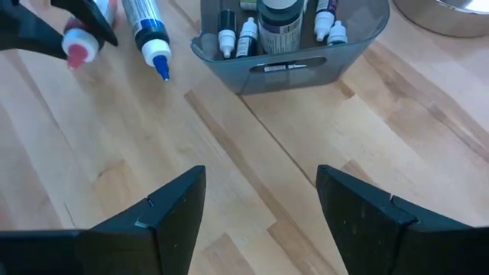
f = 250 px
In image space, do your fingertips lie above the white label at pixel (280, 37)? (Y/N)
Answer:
N
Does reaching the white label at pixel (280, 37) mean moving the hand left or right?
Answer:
Right
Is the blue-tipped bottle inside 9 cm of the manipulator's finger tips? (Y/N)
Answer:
N
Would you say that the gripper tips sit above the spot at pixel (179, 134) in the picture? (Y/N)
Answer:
N
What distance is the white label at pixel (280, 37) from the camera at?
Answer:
19.9 cm
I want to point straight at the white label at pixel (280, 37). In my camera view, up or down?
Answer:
Up
